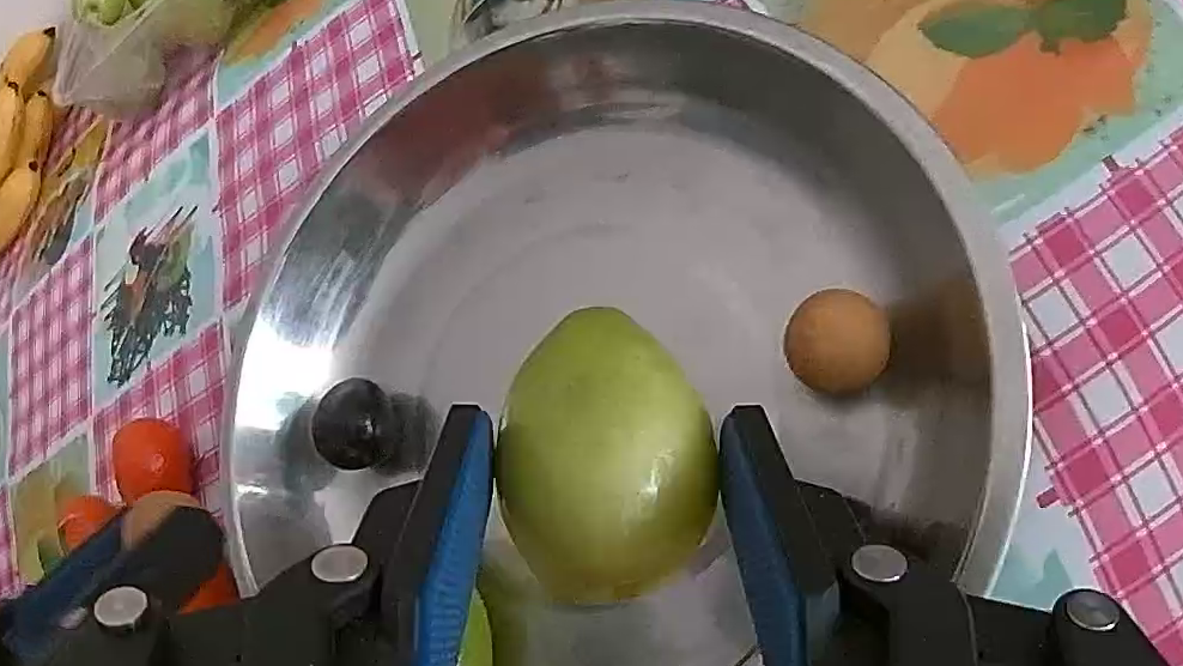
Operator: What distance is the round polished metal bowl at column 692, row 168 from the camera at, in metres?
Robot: 0.216 m
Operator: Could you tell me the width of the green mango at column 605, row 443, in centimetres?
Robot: 3.8 cm
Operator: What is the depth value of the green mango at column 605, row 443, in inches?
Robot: 4.3 in
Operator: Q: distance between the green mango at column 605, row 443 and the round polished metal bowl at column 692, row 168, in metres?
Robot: 0.122 m
